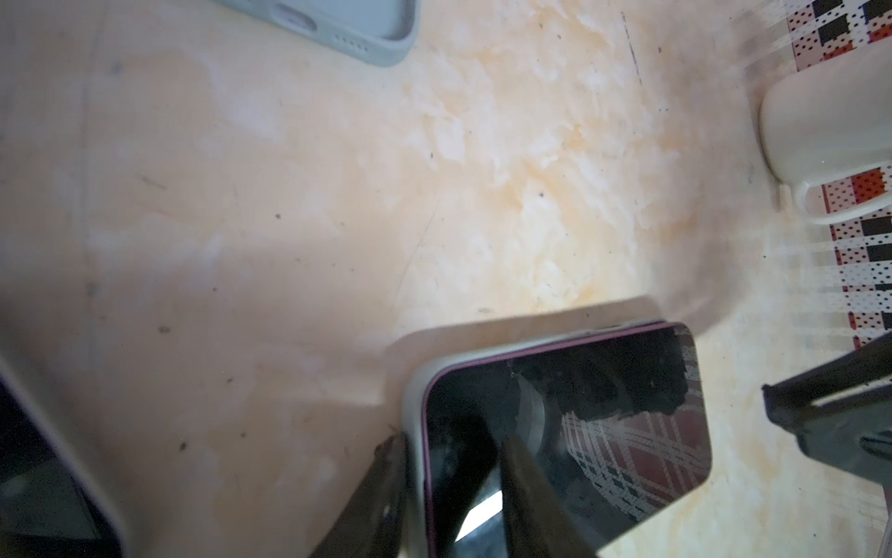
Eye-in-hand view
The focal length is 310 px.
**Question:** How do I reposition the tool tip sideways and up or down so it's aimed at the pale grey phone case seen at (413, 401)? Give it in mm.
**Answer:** It needs 11 mm left and 13 mm up.

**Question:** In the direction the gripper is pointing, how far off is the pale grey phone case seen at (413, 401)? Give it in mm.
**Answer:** Roughly 8 mm.

